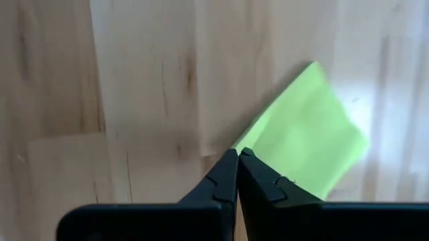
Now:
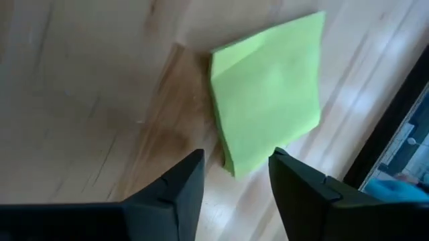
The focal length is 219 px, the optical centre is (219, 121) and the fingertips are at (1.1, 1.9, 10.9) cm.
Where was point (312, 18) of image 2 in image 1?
[305, 74]
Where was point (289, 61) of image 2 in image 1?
[303, 114]
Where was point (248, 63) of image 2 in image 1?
[265, 137]
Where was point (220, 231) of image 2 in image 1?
out of view
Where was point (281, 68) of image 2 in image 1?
[299, 124]
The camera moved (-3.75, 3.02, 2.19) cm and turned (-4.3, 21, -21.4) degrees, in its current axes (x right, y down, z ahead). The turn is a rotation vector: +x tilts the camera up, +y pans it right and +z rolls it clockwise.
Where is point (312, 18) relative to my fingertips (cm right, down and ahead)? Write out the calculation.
Match in image 1: (305, 74)
Lens distortion: small
Corrected for the turn = (305, 74) rotated by (4.3, -21, 21.4) degrees = (236, 80)
Shift in x = 236 - 312 = -76 px
Pixels from centre = 236 - 219 = 17 px
Depth = (focal length × move right - pixels from centre × move ahead) / shift = (219 × (-3.75) - 17 × 2.19) / (-76) = (-821.25 - 37.23) / (-76) = -858.48 / (-76) = 11.3 cm
Right of the camera = (x - centre x) × depth / focal length = (312 - 219) × 11.3 / 219 = 4.8 cm
Down from the camera = (y - centre y) × depth / focal length = (18 - 121) × 11.3 / 219 = -5.3 cm
Offset = (right, down, depth) - fingertips = (4.8, -5.3, 11.3) - (1.1, 1.9, 10.9) = (3.7, -7.2, 0.4) cm
If I closed now, would that point be between the fingertips? no
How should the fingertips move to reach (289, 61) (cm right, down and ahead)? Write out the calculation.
Match in image 1: (303, 114)
Lens distortion: small
Corrected for the turn = (303, 114) rotated by (4.3, -21, 21.4) degrees = (221, 114)
Shift in x = 221 - 289 = -68 px
Pixels from centre = 221 - 219 = 2 px
Depth = (focal length × move right - pixels from centre × move ahead) / shift = (219 × (-3.75) - 2 × 2.19) / (-68) = (-821.25 - 4.38) / (-68) = -825.63 / (-68) = 12.1 cm
Right of the camera = (x - centre x) × depth / focal length = (289 - 219) × 12.1 / 219 = 3.9 cm
Down from the camera = (y - centre y) × depth / focal length = (61 - 121) × 12.1 / 219 = -3.3 cm
Offset = (right, down, depth) - fingertips = (3.9, -3.3, 12.1) - (1.1, 1.9, 10.9) = (2.8, -5.2, 1.2) cm
If I closed now, would that point be between the fingertips? no
